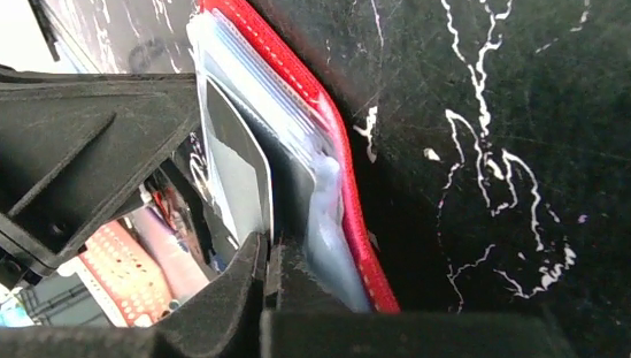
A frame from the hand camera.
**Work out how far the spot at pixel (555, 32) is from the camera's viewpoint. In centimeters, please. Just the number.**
6.9

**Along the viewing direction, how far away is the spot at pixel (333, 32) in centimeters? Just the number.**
11.1

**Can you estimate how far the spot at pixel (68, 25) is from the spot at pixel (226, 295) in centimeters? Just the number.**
42.4

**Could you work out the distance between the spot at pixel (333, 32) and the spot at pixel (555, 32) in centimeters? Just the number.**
5.3

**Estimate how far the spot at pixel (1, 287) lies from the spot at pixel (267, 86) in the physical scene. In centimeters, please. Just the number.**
11.0

